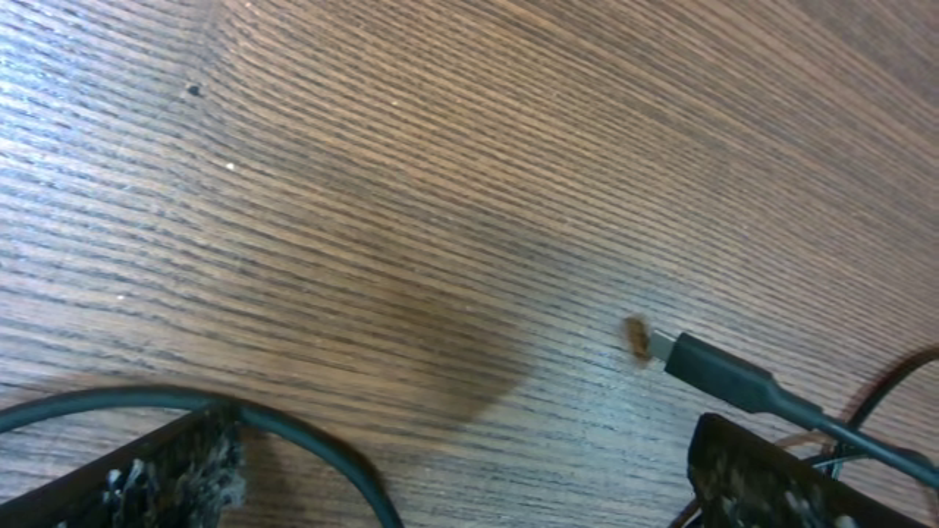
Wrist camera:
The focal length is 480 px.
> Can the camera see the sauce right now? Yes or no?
no
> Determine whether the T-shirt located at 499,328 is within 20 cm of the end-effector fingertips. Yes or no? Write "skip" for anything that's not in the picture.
skip
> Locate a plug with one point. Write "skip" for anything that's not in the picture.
721,373
